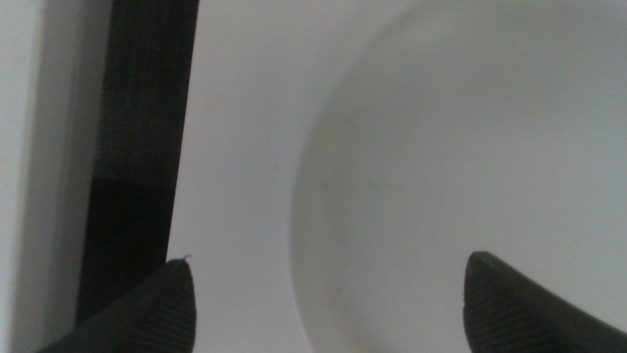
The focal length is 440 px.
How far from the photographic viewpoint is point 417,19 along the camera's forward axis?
15.6cm

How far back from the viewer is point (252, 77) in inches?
6.38

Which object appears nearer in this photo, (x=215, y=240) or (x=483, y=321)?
(x=483, y=321)

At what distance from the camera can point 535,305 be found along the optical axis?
0.284ft

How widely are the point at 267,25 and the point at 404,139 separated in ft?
0.213

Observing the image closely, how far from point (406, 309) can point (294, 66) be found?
0.103m

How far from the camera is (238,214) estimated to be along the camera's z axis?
0.554 ft

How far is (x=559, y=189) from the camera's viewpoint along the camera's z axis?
0.168 meters

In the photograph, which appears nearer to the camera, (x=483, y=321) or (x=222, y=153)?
(x=483, y=321)

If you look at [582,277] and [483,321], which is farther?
[582,277]

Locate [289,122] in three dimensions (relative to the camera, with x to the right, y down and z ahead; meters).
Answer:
(-0.011, -0.021, 0.164)

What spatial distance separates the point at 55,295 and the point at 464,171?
16.8 cm

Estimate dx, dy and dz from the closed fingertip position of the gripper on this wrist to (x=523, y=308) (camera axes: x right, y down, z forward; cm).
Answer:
(3.7, -0.3, -3.1)

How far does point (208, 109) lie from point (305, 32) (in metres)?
0.045

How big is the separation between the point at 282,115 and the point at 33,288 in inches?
4.65

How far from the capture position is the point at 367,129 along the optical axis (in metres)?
0.165

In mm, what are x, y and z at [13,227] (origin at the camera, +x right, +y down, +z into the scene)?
(-115, 19, 167)

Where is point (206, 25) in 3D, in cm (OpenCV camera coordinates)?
(-4.0, -5.5, 16.0)

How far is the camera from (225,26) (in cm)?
16.0

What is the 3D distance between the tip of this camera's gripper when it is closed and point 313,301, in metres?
0.056

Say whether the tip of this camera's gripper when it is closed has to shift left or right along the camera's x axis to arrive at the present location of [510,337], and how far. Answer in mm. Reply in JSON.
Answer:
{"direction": "right", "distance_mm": 37}

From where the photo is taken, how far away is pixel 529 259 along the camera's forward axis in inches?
6.77

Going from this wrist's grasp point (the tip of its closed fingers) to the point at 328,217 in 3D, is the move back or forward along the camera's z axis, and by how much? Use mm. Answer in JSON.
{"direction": "forward", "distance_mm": 50}

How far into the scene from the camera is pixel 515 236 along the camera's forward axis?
17.0cm
